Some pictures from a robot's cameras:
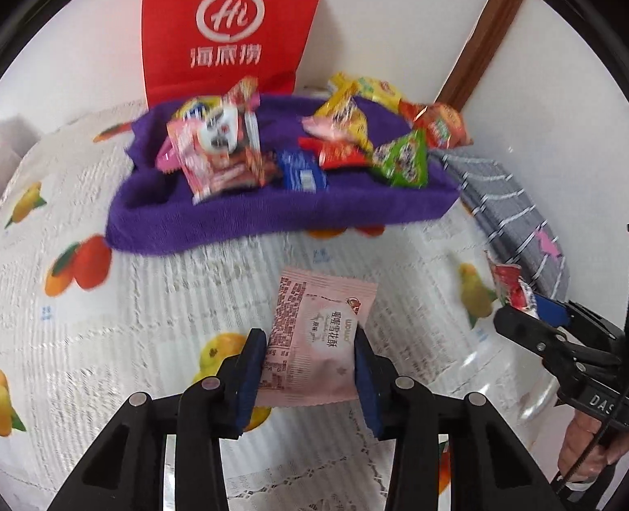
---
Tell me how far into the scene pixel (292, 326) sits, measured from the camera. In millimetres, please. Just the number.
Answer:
111
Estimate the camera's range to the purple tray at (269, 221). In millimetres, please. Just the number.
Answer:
185
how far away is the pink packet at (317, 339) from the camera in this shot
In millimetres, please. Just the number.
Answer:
106
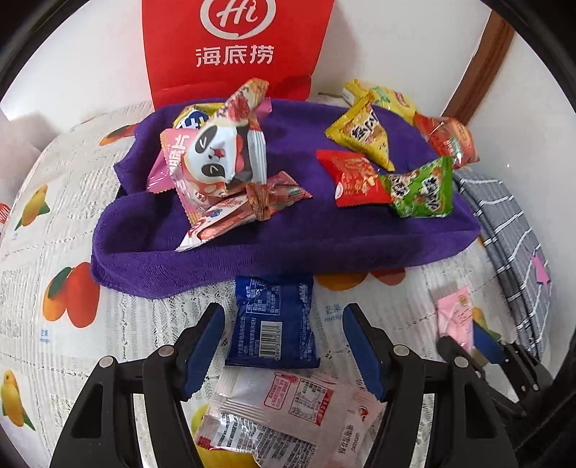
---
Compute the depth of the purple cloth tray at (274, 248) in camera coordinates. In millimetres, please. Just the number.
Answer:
120
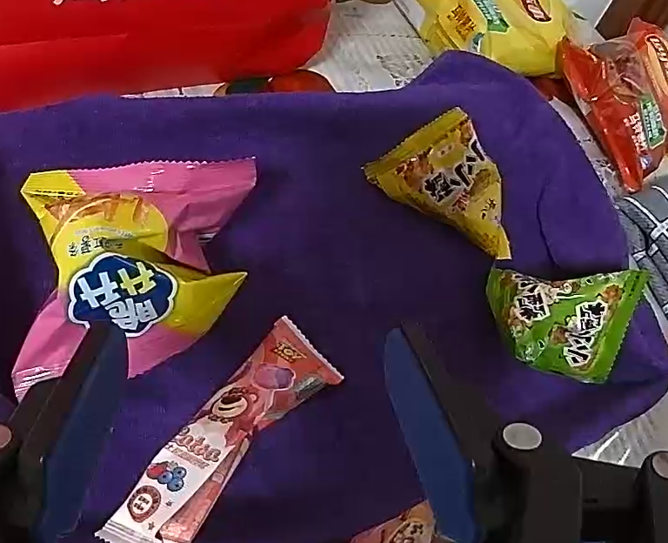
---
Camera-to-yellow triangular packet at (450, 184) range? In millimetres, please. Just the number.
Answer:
265
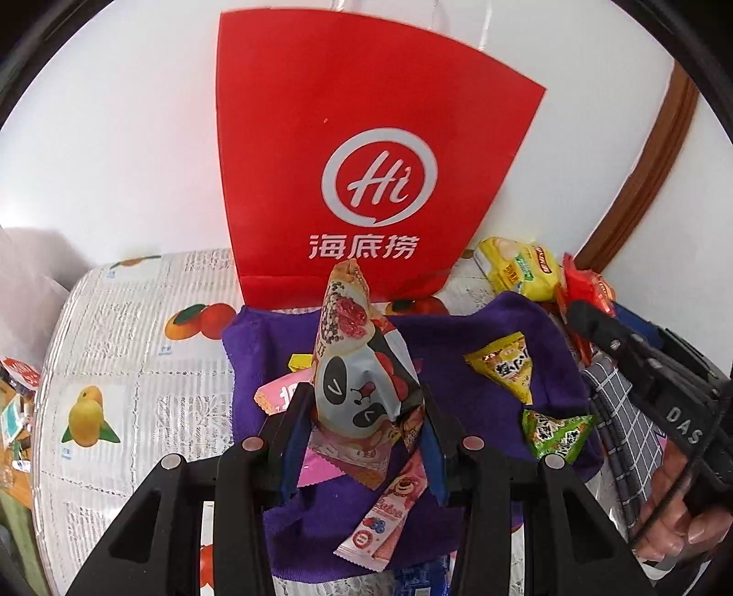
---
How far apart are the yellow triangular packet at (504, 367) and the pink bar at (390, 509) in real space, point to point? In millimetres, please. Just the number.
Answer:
172
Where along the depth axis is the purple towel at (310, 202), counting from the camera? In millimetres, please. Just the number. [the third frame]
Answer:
277
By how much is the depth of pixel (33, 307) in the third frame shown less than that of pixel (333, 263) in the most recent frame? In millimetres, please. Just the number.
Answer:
42
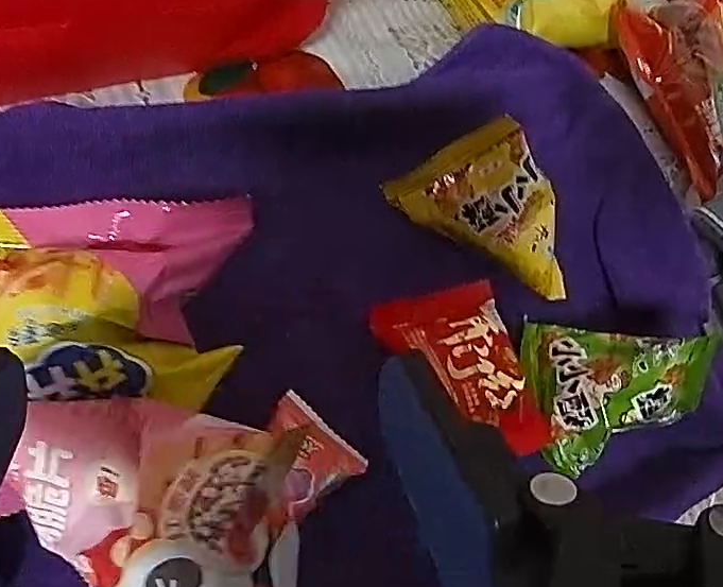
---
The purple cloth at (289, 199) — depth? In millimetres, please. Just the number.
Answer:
265
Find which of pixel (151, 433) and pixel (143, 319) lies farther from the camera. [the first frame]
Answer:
pixel (143, 319)
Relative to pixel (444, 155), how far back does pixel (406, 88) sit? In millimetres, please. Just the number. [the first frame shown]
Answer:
182
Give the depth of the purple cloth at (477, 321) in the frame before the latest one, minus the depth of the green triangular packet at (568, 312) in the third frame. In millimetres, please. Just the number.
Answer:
50
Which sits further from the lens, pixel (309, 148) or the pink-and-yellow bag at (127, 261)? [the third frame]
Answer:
pixel (309, 148)
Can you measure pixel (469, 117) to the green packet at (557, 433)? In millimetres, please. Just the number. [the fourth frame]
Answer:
271
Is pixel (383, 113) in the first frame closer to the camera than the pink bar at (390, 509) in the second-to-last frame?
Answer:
No.
